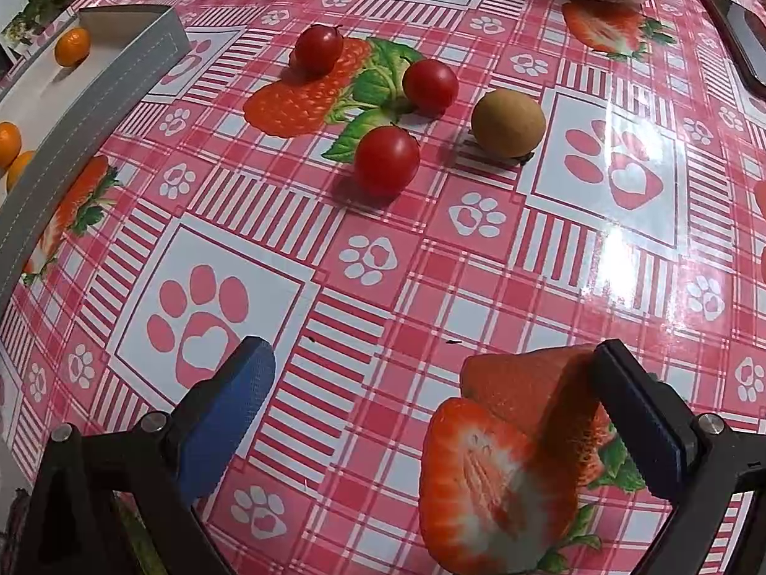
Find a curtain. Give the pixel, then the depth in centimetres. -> I can't find the curtain in this picture.
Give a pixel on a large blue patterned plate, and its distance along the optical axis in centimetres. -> I'd need a view that shows the large blue patterned plate, and this one doesn't.
